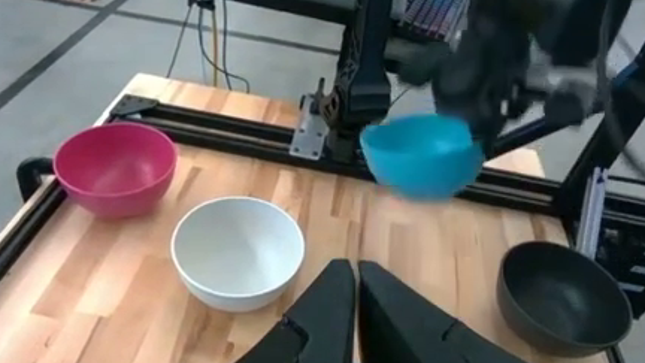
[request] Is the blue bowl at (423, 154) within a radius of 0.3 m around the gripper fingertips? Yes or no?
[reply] no
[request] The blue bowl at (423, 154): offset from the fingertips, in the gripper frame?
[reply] 0.110 m to the right; 0.080 m down; 0.409 m forward
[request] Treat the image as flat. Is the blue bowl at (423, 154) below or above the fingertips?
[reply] above
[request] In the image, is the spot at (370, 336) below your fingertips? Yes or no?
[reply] yes
